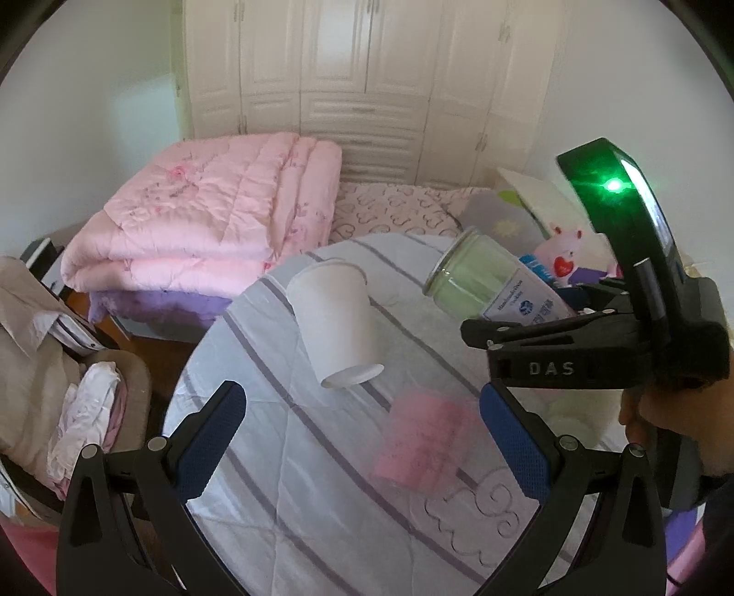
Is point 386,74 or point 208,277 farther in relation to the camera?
point 386,74

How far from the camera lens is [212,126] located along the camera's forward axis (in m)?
1.42

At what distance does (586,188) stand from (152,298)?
994 mm

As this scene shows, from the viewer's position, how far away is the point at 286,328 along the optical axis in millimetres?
262

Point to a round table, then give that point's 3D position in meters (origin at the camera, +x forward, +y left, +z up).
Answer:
(285,504), at (0.159, 0.054, -0.145)

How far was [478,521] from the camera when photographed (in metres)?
0.15

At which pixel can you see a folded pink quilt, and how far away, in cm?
[206,220], 65.1 cm

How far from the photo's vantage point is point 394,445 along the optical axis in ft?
0.52

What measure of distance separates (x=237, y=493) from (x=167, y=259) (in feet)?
2.31

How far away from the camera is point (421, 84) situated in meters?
1.29

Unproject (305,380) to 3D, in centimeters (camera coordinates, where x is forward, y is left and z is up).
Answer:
(22.9, 4.7, -6.6)

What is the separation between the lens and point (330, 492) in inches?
6.69

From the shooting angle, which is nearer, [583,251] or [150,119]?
[583,251]

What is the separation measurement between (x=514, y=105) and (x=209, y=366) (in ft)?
6.72

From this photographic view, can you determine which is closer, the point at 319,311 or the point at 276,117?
the point at 319,311

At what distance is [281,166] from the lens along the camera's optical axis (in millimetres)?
935

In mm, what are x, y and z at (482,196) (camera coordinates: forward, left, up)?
(1133, -550, 475)

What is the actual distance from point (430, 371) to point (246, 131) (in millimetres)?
1883

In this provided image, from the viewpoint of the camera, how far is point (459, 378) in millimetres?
240
